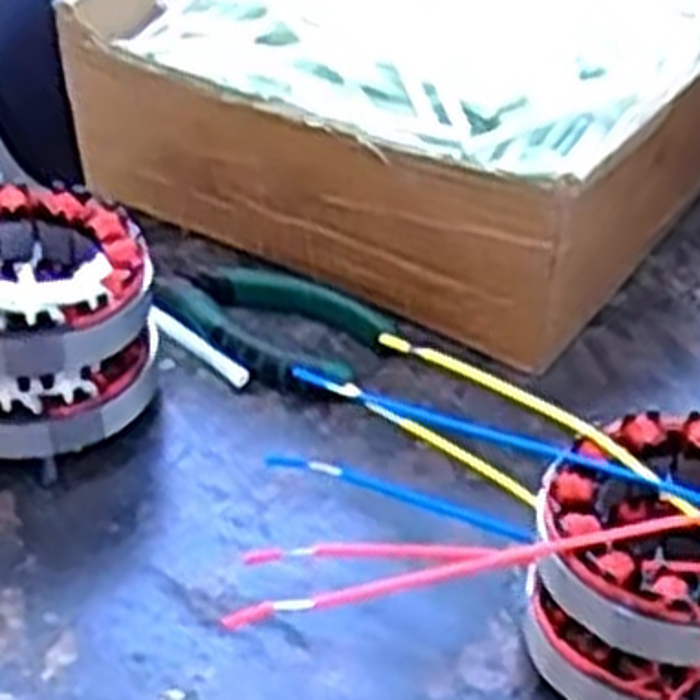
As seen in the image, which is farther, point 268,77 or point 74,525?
point 268,77

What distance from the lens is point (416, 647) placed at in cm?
45.5

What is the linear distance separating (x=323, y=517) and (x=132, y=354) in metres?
0.09

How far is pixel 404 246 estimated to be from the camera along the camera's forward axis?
1.829 feet

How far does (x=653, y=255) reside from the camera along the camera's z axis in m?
0.62

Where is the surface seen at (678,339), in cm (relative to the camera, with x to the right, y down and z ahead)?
(13.7, -0.4, 58.8)

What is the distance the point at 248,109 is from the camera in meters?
0.56

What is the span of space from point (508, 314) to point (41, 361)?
176mm

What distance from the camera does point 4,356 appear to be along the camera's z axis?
0.48 meters

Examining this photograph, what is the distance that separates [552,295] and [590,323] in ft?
0.19

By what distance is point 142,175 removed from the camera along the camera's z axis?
0.62 meters

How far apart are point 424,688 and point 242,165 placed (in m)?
0.23

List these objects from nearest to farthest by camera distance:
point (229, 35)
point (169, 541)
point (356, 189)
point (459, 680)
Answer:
point (459, 680)
point (169, 541)
point (356, 189)
point (229, 35)

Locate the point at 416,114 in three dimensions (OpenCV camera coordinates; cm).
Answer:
(2.6, -9.0, 55.4)

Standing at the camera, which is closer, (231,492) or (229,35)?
(231,492)

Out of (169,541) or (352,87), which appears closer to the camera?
(169,541)

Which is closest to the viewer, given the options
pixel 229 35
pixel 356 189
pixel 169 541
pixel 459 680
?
pixel 459 680

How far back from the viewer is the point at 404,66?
1.852ft

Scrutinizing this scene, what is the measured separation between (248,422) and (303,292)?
0.244 feet

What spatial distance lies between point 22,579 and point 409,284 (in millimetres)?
190

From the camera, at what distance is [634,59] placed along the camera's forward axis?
0.61 m

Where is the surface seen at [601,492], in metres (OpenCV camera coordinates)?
(0.078, 0.044, 0.437)

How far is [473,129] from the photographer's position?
0.55 m
